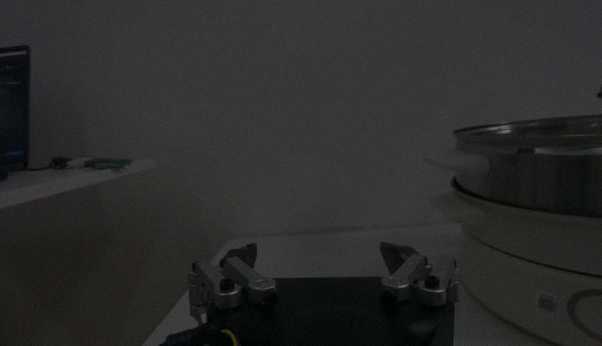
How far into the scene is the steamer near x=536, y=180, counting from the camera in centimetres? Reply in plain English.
The distance from the camera to the steamer near x=536, y=180 is 29.4 centimetres.
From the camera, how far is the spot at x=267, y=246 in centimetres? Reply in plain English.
The z-distance from the camera to the spot at x=267, y=246 is 65.1 centimetres.
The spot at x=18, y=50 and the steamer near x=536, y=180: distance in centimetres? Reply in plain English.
Measured in 3D, the distance from the spot at x=18, y=50 to the steamer near x=536, y=180 is 88.1 centimetres.
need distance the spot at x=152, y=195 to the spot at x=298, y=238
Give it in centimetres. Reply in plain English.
The actual distance between the spot at x=152, y=195 and the spot at x=298, y=238 is close to 36.4 centimetres.
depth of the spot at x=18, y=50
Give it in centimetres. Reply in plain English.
The camera is separated from the spot at x=18, y=50 by 60.8 centimetres.
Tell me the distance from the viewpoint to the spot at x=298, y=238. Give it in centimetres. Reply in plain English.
From the viewpoint of this photo, the spot at x=298, y=238 is 68.4 centimetres away.
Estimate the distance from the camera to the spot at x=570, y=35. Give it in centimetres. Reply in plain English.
The spot at x=570, y=35 appears at a camera distance of 60.1 centimetres.
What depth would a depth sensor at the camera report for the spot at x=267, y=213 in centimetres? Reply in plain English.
Seen from the camera, the spot at x=267, y=213 lies at a depth of 72.1 centimetres.
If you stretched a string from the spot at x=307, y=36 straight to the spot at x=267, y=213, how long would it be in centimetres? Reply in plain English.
Straight-line distance, the spot at x=307, y=36 to the spot at x=267, y=213: 39.7 centimetres.
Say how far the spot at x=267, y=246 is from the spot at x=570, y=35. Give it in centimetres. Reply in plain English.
The real-world distance between the spot at x=267, y=246 and the spot at x=570, y=35 is approximately 73.1 centimetres.
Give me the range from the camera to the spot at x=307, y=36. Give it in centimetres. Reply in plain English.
In this image, the depth of the spot at x=307, y=36 is roughly 64.6 centimetres.
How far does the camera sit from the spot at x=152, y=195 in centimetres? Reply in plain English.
Looking through the camera, the spot at x=152, y=195 is about 73.7 centimetres away.
